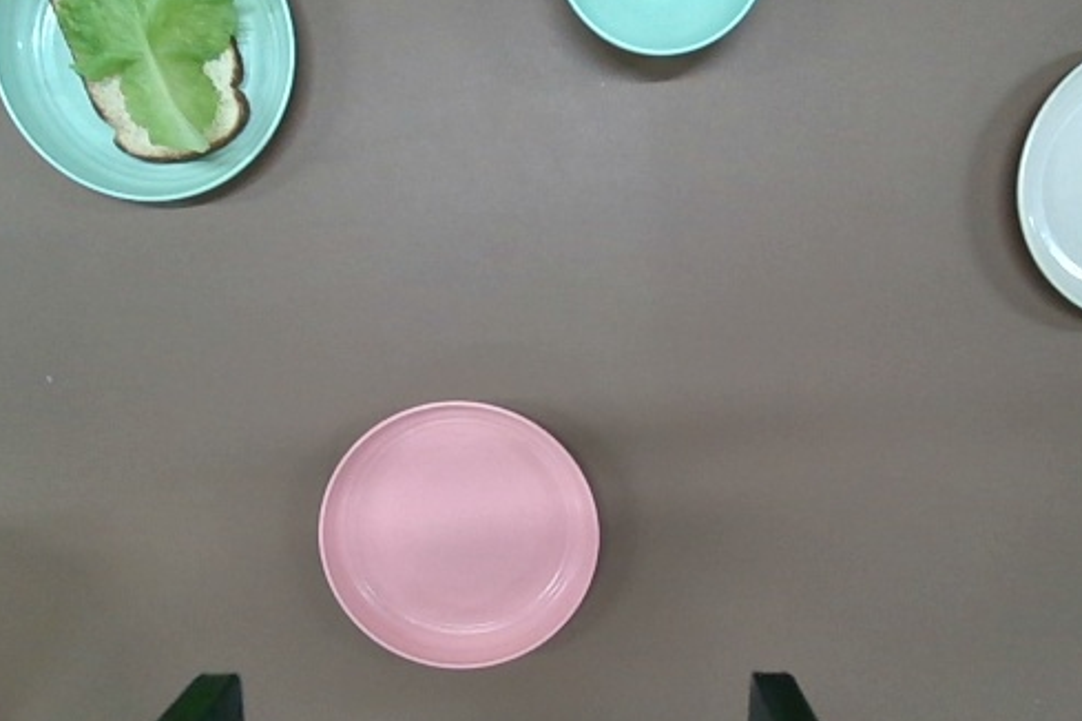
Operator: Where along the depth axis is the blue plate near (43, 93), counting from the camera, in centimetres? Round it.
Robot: 57 cm or so.
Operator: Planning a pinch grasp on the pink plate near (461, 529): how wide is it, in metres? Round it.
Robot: That'd be about 0.20 m.
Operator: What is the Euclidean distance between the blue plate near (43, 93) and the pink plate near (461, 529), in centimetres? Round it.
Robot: Somewhere around 41 cm.
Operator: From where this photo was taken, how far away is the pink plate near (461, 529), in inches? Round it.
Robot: That's 25 in.
